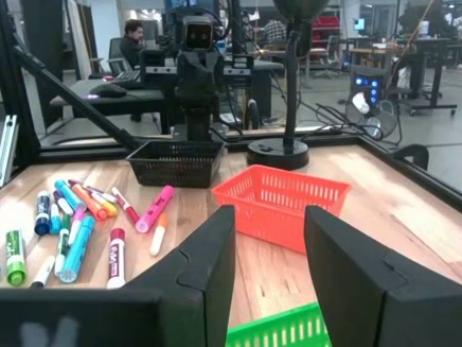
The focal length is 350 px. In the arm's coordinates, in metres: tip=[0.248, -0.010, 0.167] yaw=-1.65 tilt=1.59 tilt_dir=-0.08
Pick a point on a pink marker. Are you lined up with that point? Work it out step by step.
Pink marker: at (143, 225)
Going straight down, the gripper lands: below the picture
Gap right in the picture ≈ -0.133 m
Gap up in the picture ≈ 0.309 m
Picture right, in the arm's axes = (cos(yaw), sin(yaw)) = (cos(-1.65), sin(-1.65)) = (-0.079, -0.997)
Picture up, in the arm's axes = (-sin(yaw), cos(yaw)) = (0.997, -0.079)
Move = gap right × picture right + gap up × picture up = -0.133 × (-0.079, -0.997) + 0.309 × (0.997, -0.079) = (0.319, 0.108) m
Target = tip + move = (0.248, -0.010) + (0.319, 0.108) = (0.567, 0.098) m
Distance to move = √(0.319² + 0.108²) = 0.337 m
Lined up (within 0.02 m)? 0.337 ≥ 0.02, so no
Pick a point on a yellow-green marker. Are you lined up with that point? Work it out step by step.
Yellow-green marker: at (14, 236)
Going straight down, the gripper lands: below the picture
Gap right in the picture ≈ -0.283 m
Gap up in the picture ≈ 0.271 m
Picture right, in the arm's axes = (cos(yaw), sin(yaw)) = (cos(-1.65), sin(-1.65)) = (-0.079, -0.997)
Picture up, in the arm's axes = (-sin(yaw), cos(yaw)) = (0.997, -0.079)
Move = gap right × picture right + gap up × picture up = -0.283 × (-0.079, -0.997) + 0.271 × (0.997, -0.079) = (0.293, 0.261) m
Target = tip + move = (0.248, -0.010) + (0.293, 0.261) = (0.541, 0.251) m
Distance to move = √(0.293² + 0.261²) = 0.392 m
Lined up (within 0.02 m)? 0.392 ≥ 0.02, so no
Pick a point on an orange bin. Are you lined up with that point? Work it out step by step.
Orange bin: at (270, 193)
Going straight down, the gripper lands: below the picture
Gap right in the picture ≈ 0.043 m
Gap up in the picture ≈ 0.378 m
Picture right, in the arm's axes = (cos(yaw), sin(yaw)) = (cos(-1.65), sin(-1.65)) = (-0.079, -0.997)
Picture up, in the arm's axes = (-sin(yaw), cos(yaw)) = (0.997, -0.079)
Move = gap right × picture right + gap up × picture up = 0.043 × (-0.079, -0.997) + 0.378 × (0.997, -0.079) = (0.373, -0.073) m
Target = tip + move = (0.248, -0.010) + (0.373, -0.073) = (0.621, -0.083) m
Distance to move = √(0.373² + (-0.073)²) = 0.380 m
Lined up (within 0.02 m)? 0.380 ≥ 0.02, so no
